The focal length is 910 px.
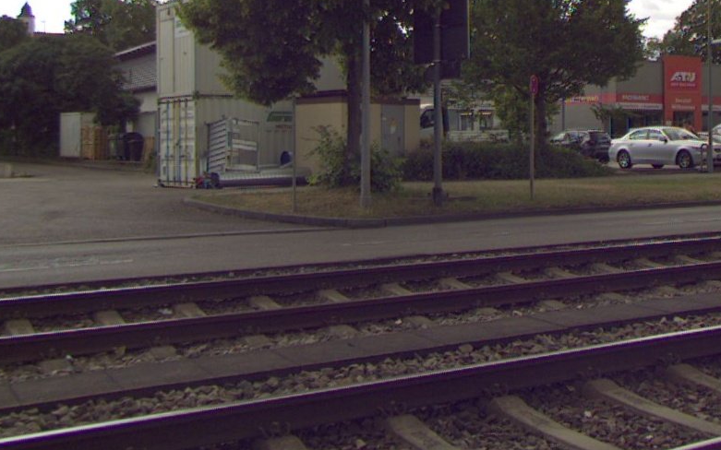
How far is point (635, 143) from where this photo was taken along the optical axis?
3172 centimetres

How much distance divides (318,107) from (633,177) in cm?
901

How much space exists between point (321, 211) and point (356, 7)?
13.1 feet

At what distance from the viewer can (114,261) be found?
1106 centimetres

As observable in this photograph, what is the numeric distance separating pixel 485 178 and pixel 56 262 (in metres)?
12.7

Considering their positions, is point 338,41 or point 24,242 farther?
point 338,41

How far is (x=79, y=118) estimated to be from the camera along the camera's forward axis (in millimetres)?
51104

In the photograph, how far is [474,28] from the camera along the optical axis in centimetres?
2882

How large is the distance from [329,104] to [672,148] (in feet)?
40.6

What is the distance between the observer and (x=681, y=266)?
861cm

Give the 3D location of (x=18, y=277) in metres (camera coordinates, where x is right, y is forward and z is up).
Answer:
(-3.52, 9.66, -0.49)

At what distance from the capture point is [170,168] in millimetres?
27268

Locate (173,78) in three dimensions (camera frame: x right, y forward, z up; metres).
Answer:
(-5.52, 26.76, 4.17)

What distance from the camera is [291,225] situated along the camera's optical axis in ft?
54.2

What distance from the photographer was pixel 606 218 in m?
16.3

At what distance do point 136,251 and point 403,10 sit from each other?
391 inches

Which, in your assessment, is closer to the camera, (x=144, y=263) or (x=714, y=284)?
(x=714, y=284)

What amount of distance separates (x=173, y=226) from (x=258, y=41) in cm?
410

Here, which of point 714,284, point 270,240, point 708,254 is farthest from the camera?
point 270,240

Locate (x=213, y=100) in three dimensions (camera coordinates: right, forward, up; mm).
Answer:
(-4265, 26458, 3502)

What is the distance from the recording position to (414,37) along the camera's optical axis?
19393mm

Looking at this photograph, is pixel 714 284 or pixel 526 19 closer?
pixel 714 284

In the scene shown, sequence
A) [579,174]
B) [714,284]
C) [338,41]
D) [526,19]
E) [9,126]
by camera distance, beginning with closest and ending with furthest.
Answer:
[714,284]
[338,41]
[579,174]
[526,19]
[9,126]
